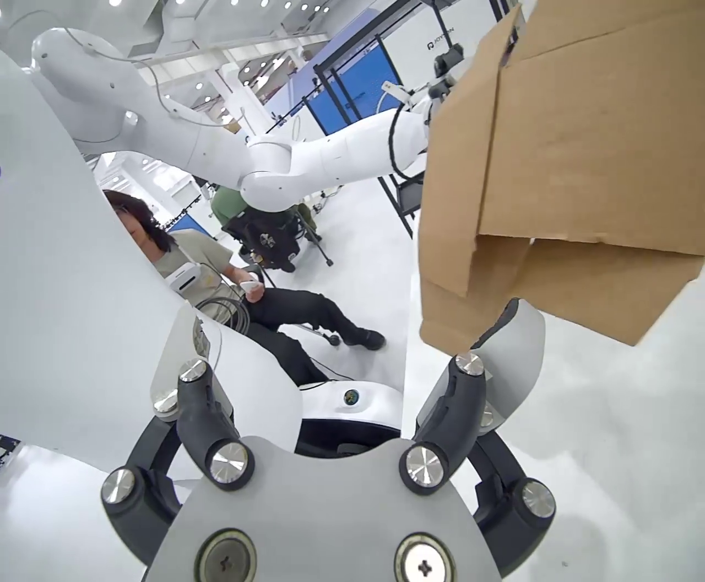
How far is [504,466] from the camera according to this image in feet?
0.238

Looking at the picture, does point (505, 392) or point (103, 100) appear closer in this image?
point (505, 392)

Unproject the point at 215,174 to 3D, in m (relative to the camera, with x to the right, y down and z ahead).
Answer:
(-0.188, -0.166, 0.417)

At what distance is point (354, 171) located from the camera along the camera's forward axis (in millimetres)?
411

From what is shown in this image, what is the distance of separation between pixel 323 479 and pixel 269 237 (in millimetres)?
1881

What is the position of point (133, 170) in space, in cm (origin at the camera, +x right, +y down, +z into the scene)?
(-262.5, -143.8, 340.4)

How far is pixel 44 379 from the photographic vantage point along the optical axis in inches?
8.09

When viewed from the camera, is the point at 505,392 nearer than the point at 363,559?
No

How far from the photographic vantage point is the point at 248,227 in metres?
1.717

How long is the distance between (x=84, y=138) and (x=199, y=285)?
645mm

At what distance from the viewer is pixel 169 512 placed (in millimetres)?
62

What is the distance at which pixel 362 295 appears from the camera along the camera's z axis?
1.654 metres

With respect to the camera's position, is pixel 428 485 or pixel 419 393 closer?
pixel 428 485

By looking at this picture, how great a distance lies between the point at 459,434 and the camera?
0.066 meters

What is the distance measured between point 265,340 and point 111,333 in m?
0.672

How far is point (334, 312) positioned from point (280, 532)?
109.7 cm

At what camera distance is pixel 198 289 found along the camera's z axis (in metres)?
0.912
